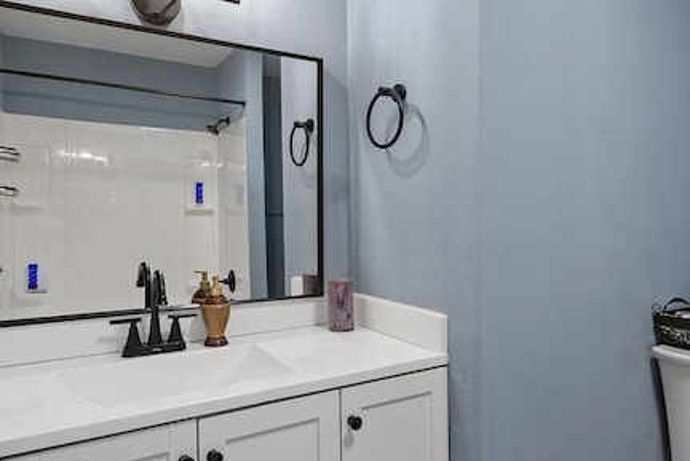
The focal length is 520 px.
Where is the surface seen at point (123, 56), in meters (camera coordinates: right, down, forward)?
(-0.65, -0.51, 1.49)

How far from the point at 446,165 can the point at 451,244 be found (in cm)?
22

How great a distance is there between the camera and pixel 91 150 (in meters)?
1.46

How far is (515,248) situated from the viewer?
1.39 metres

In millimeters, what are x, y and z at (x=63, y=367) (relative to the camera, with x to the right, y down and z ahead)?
(-731, 354, 1362)

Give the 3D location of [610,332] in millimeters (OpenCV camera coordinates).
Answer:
(796, 303, 1611)

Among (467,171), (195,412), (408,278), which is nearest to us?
(195,412)

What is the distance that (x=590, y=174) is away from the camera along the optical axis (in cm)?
153

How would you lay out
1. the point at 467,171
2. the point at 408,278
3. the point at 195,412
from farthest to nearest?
the point at 408,278 > the point at 467,171 > the point at 195,412

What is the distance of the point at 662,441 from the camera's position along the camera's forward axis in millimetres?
1755

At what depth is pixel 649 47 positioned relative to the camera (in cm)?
167

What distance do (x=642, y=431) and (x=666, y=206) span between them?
0.72m

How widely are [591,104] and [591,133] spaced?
0.08m

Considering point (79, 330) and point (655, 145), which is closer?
point (79, 330)

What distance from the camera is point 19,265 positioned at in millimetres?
1367

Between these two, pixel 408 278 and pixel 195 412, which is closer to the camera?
pixel 195 412

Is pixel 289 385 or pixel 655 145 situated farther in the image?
pixel 655 145

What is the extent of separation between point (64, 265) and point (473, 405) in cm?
116

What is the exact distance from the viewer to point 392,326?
1.66m

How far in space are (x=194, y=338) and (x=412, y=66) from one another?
1.06 metres

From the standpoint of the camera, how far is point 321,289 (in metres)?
1.85

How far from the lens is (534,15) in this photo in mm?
1408

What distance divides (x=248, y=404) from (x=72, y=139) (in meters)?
0.88
